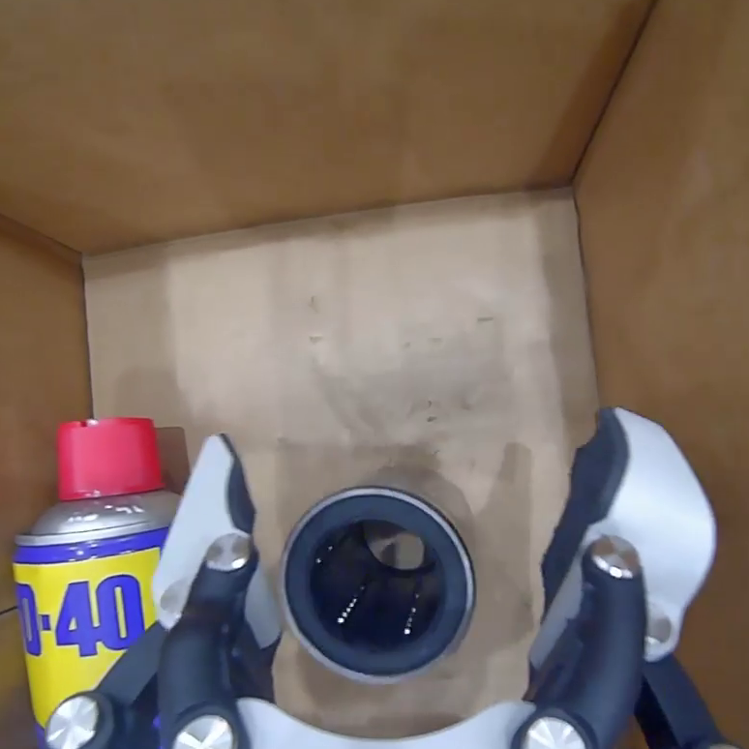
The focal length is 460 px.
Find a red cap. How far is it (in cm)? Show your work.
Pixel: (103, 459)
Endpoints: (104, 419), (112, 495)
Size in pixels = √((112 - 104)² + (495 - 419)²) = 76 px
True size ≈ 2.6 cm
Depth = focal length × true size / size in pixels = 460 × 2.6 / 76 = 15.7 cm
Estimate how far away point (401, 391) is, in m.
0.186
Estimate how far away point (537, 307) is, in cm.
18.0
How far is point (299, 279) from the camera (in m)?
0.191
